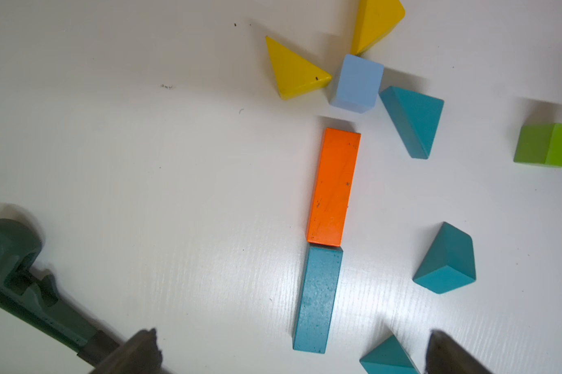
- What would it take, sideways and vertically, for the arm to point at the teal wedge at pixel (x=414, y=121)?
- 0.091 m to the right, 0.039 m up.
- What lateral and vertical jog brings the TCP onto the line toward the pale-blue cube at pixel (x=357, y=82)?
- 0.047 m to the right, 0.064 m up.
- Along the gripper's pointing direction, how far is the fingertip plane from the pale-blue cube at pixel (x=357, y=82)?
- 0.146 m.
- How far would the fingers have to move in a straight line to touch the orange bar at pixel (x=333, y=186)?
- 0.142 m.
- Is 0.3 m more than the distance from the fingertips to the teal bar at pixel (x=319, y=298)?
- Yes.
- How far is the teal wedge at pixel (x=414, y=121) in front of your fingers, counting only the gripper's forward direction?
- 0.140 m.
